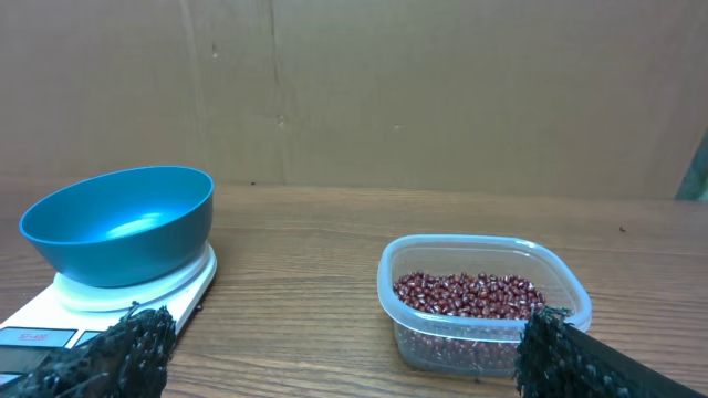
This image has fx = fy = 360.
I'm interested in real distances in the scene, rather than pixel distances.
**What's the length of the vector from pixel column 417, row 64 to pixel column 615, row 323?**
40.6 centimetres

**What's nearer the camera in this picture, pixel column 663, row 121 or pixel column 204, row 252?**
Pixel column 204, row 252

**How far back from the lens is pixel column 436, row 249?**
34.4 centimetres

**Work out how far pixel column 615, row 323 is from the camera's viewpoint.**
34.1 centimetres

